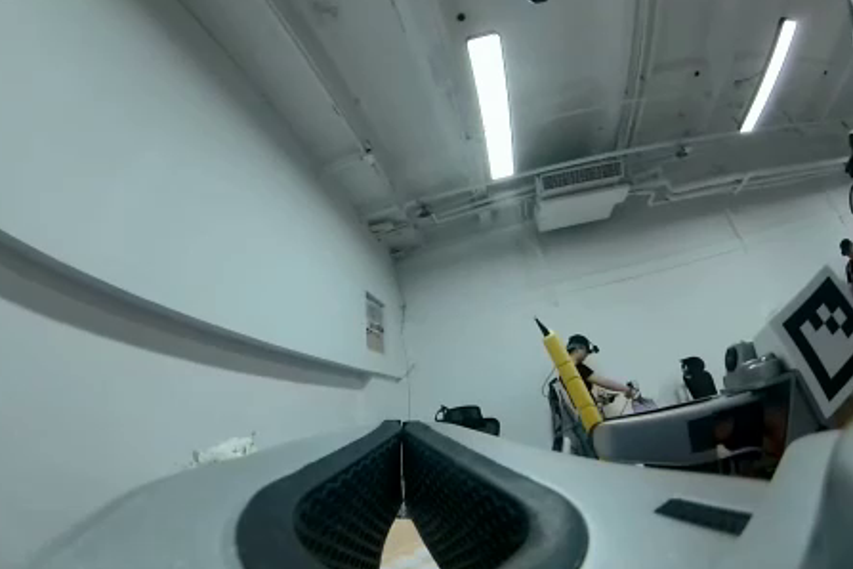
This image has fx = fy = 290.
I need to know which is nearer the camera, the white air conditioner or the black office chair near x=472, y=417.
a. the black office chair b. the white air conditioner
a
